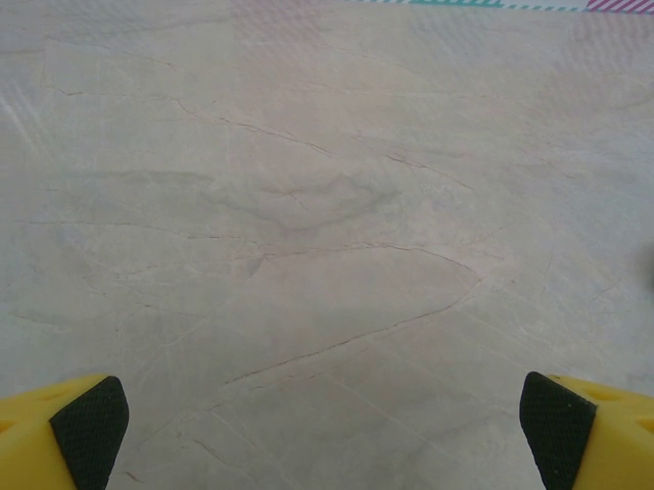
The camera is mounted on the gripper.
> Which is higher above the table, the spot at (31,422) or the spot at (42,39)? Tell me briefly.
Of the spot at (31,422) and the spot at (42,39), the spot at (31,422) is higher.
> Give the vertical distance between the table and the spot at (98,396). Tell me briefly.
The spot at (98,396) is 2.2 in above the table.
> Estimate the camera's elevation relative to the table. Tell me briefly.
The camera is 5.9 in above the table.
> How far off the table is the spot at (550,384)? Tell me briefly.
Measured up from the table, the spot at (550,384) is at 2.6 in.
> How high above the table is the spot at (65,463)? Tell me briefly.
The spot at (65,463) is 2.4 in above the table.
